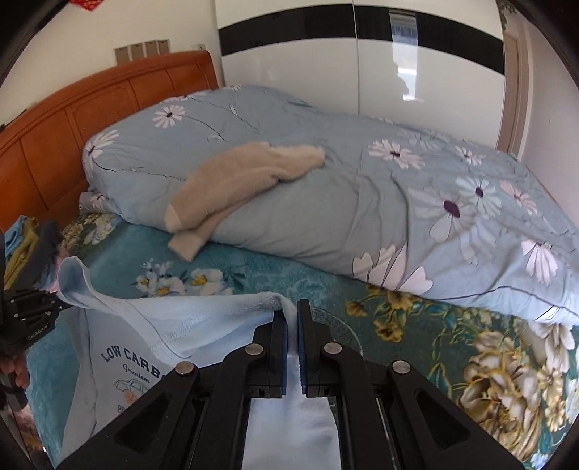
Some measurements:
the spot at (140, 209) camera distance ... 47.3 cm
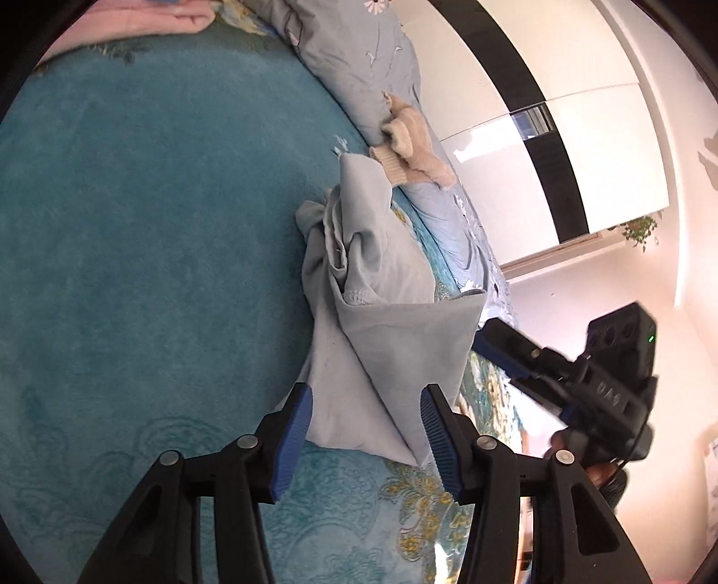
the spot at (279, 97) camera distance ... 25.5 cm
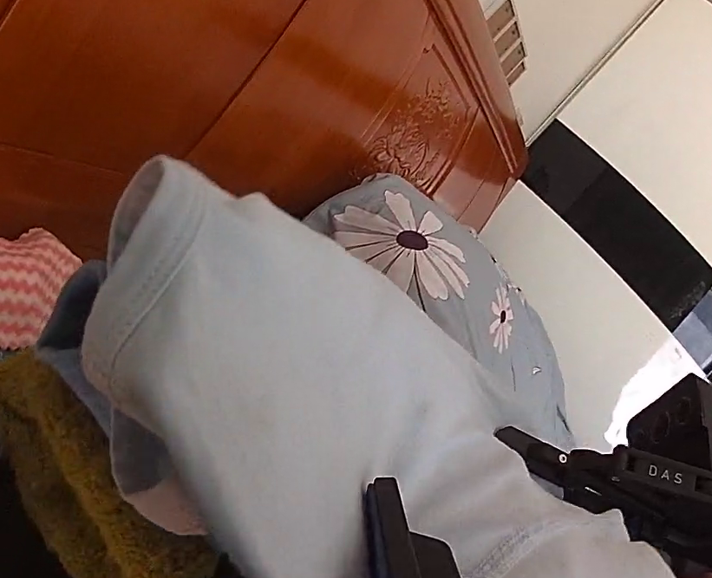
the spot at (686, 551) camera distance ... 23.7 cm
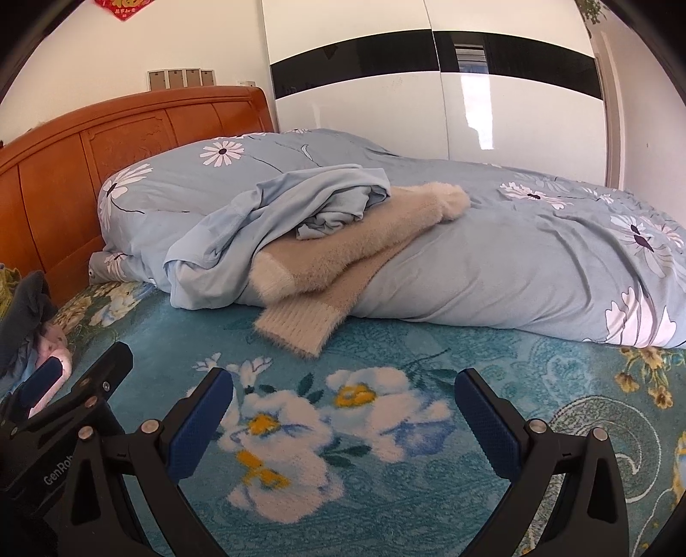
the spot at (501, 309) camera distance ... 20.0 cm
